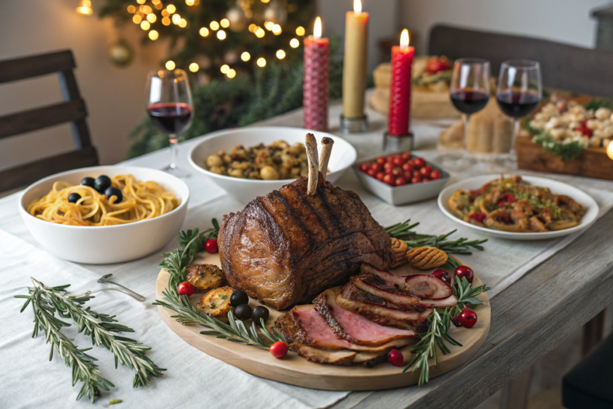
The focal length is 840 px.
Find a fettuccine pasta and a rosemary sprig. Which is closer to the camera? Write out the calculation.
Fettuccine pasta: at (104, 208), depth ≈ 109.9 cm
Rosemary sprig: at (104, 332), depth ≈ 91.3 cm
Depths: 91.3 < 109.9
Answer: rosemary sprig
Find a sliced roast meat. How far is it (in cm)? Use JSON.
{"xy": [321, 331], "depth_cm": 87.6}
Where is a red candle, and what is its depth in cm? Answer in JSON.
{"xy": [315, 79], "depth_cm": 148.9}
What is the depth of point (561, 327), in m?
0.999
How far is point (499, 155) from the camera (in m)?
1.438
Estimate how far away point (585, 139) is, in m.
1.293
